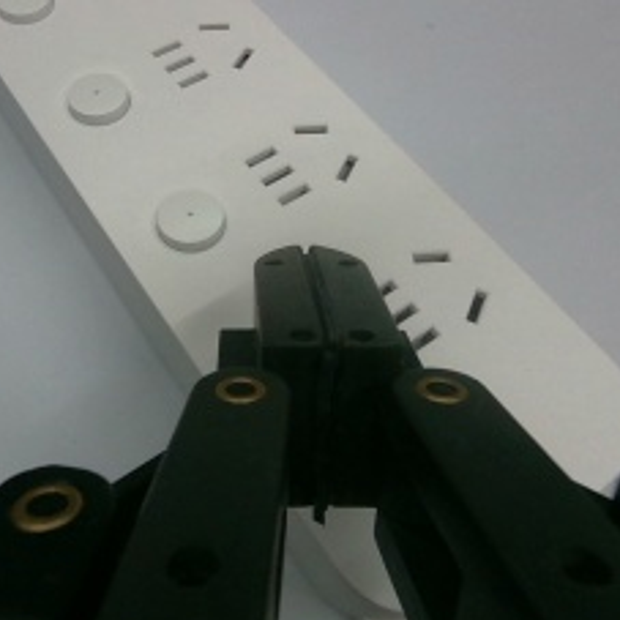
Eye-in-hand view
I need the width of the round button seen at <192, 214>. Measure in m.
0.014m.
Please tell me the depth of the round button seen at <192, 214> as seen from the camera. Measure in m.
0.124m.
